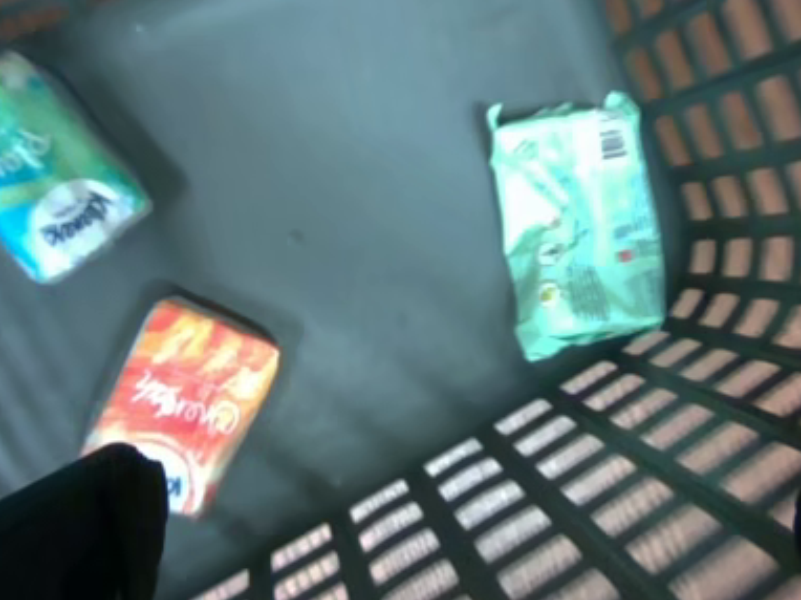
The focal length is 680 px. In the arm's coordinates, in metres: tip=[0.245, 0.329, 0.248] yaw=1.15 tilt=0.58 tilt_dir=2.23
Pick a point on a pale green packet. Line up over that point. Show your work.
Pale green packet: at (567, 154)
Where the gripper would land: (324, 337)
Offset right in the picture ~ 0.107 m
Offset up in the picture ~ 0.086 m
Picture right, in the arm's axes = (cos(yaw), sin(yaw)) = (cos(1.15), sin(1.15)) = (0.408, 0.913)
Picture up, in the arm's axes = (-sin(yaw), cos(yaw)) = (-0.913, 0.408)
Move = offset right * picture right + offset up * picture up = 0.107 * (0.408, 0.913) + 0.086 * (-0.913, 0.408) = (-0.035, 0.133) m
Goal = tip + move = (0.245, 0.329) + (-0.035, 0.133) = (0.210, 0.462) m
Length of the move = sqrt((-0.035)**2 + 0.133**2) = 0.138 m
Lined up before moving (within 0.02 m)? 0.138 >= 0.02, so no
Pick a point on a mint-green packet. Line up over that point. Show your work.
Mint-green packet: at (3, 137)
Where the gripper would land: (324, 337)
Offset right in the picture ~ -0.120 m
Offset up in the picture ~ 0.077 m
Picture right, in the arm's axes = (cos(yaw), sin(yaw)) = (cos(1.15), sin(1.15)) = (0.408, 0.913)
Picture up, in the arm's axes = (-sin(yaw), cos(yaw)) = (-0.913, 0.408)
Move = offset right * picture right + offset up * picture up = -0.120 * (0.408, 0.913) + 0.077 * (-0.913, 0.408) = (-0.119, -0.078) m
Goal = tip + move = (0.245, 0.329) + (-0.119, -0.078) = (0.126, 0.251) m
Length of the move = sqrt((-0.119)**2 + (-0.078)**2) = 0.142 m
Lined up before moving (within 0.02 m)? 0.142 >= 0.02, so no
